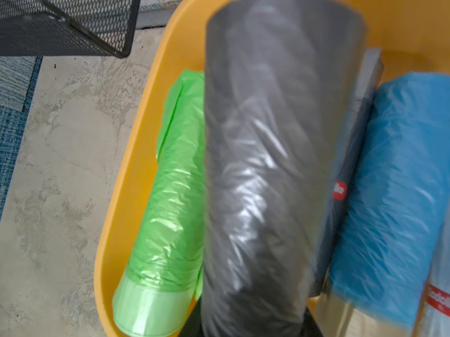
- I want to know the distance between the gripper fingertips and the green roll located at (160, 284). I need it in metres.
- That's about 0.055 metres.
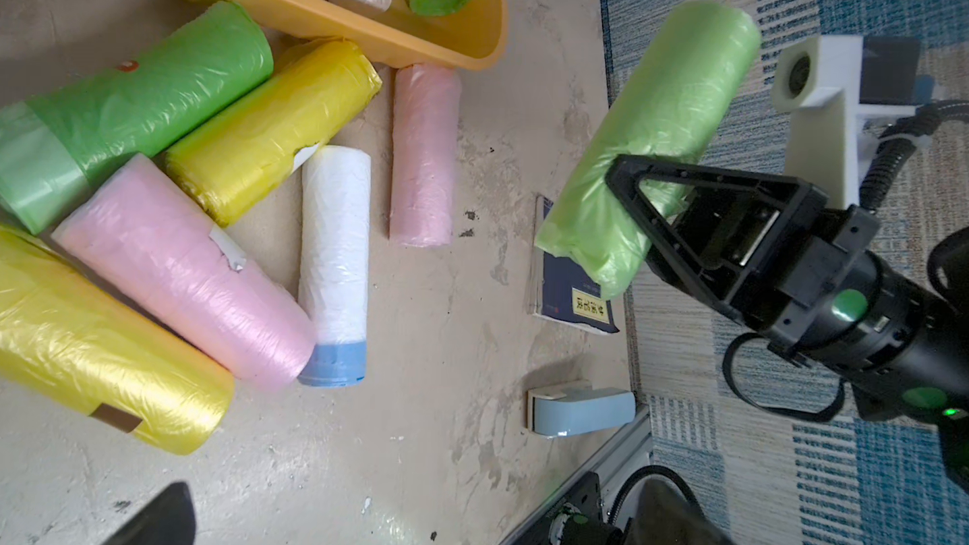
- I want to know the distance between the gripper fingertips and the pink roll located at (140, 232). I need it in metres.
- That's about 0.173 metres.
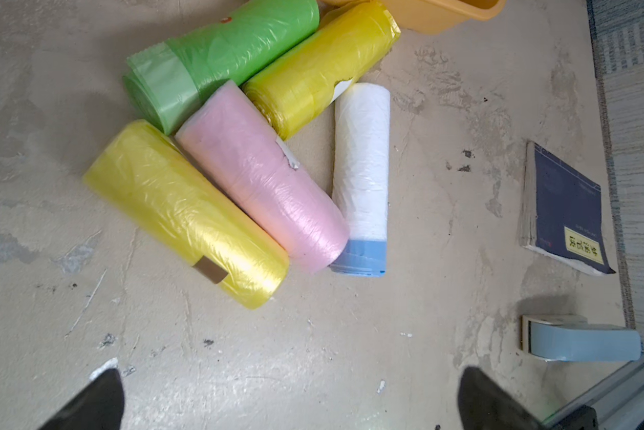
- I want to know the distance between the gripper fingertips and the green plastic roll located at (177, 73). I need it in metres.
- That's about 0.174 metres.
